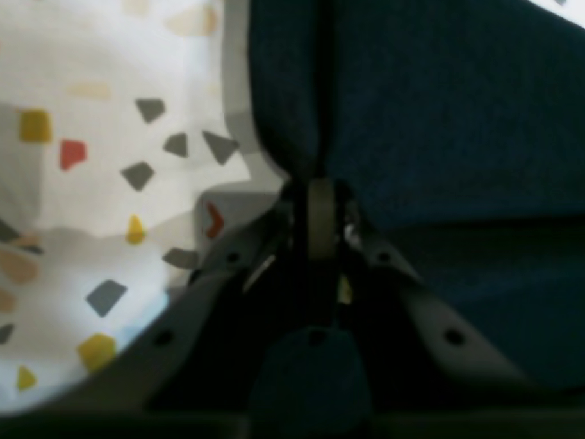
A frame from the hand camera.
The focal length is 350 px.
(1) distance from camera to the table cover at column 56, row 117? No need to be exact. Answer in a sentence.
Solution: The table cover at column 56, row 117 appears at a camera distance of 93 mm.
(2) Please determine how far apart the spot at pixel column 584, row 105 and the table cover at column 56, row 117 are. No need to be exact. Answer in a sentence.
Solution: The distance of the spot at pixel column 584, row 105 from the table cover at column 56, row 117 is about 182 mm.
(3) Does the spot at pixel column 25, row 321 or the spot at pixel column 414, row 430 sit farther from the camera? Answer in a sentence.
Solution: Of the spot at pixel column 25, row 321 and the spot at pixel column 414, row 430, the camera is farther from the spot at pixel column 25, row 321.
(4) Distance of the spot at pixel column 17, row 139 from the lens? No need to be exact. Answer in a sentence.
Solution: In this image, the depth of the spot at pixel column 17, row 139 is roughly 92 mm.
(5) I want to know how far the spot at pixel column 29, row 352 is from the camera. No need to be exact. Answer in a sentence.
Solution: Measured from the camera, the spot at pixel column 29, row 352 is 109 mm away.
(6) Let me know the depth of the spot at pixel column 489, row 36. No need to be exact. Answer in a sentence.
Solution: The camera sees the spot at pixel column 489, row 36 at a depth of 113 mm.
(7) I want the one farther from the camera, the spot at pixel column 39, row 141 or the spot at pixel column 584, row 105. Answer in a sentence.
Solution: Between the spot at pixel column 39, row 141 and the spot at pixel column 584, row 105, the object deeper in the scene is the spot at pixel column 584, row 105.
